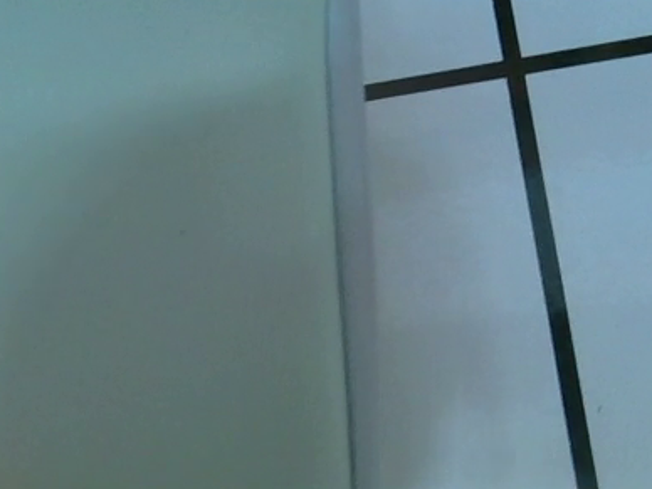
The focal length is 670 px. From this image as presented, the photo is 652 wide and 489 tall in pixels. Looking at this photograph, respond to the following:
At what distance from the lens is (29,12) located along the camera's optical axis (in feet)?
0.367

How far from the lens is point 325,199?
0.107m

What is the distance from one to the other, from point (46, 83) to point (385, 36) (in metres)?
0.078

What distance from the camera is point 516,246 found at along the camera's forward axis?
14.2 cm

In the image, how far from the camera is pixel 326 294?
0.339 feet

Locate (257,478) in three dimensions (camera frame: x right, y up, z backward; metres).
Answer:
(-0.010, -0.035, -0.096)

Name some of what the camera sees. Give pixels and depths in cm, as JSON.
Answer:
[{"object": "mint pencil case", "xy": [138, 268], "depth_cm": 10.2}]

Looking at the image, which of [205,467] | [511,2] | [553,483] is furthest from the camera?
[511,2]

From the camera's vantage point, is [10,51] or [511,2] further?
[511,2]

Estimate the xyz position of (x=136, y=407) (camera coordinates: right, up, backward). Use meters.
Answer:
(-0.029, -0.025, -0.097)

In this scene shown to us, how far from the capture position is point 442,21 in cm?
15.5

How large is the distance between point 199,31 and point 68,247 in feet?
0.138

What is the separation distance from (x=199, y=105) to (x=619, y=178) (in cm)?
8.8

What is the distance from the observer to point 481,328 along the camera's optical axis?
0.139 m

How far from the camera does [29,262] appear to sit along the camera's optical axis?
0.102 meters

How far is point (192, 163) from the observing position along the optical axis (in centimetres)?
10.6

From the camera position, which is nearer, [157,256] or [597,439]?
[157,256]

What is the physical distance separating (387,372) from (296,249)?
46 millimetres
